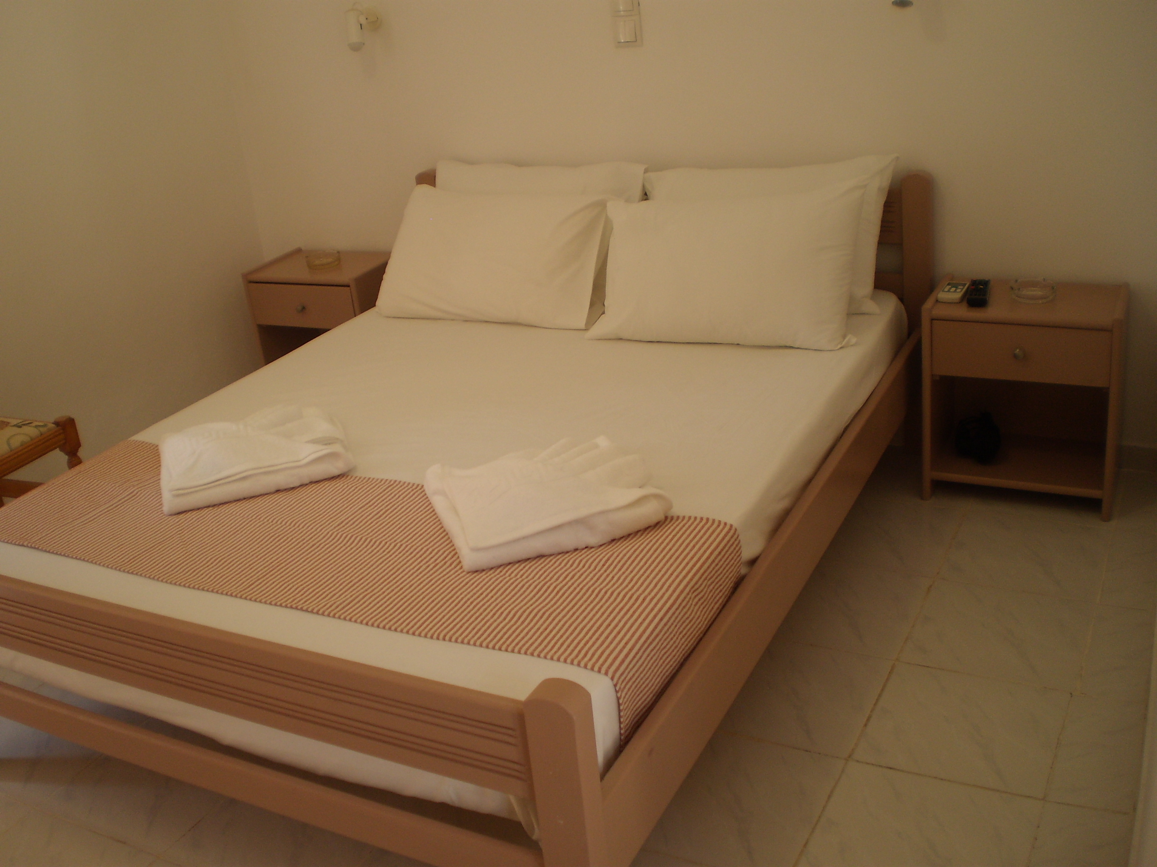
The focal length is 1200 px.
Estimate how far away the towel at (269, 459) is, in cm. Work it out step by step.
Edges: (160, 477), (343, 431)
Real size ≈ 40.4 cm
Size in the image = √((343 − 160)² + (477 − 431)²) = 189 px
Distance from the camera = focal length × real size ÷ size in the image = 1200 × 40.4 ÷ 189 = 256.5 cm
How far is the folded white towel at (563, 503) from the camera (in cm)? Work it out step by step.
Edges: (440, 519), (649, 475)
Real size ≈ 40.0 cm
Size in the image = √((649 − 440)² + (519 − 475)²) = 214 px
Distance from the camera = focal length × real size ÷ size in the image = 1200 × 40.0 ÷ 214 = 224.3 cm
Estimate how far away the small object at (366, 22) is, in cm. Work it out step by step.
Edges: (358, 4), (358, 50)
Real size ≈ 13.7 cm
Size in the image = 50 − 4 = 46 px
Distance from the camera = focal length × real size ÷ size in the image = 1200 × 13.7 ÷ 46 = 357.4 cm
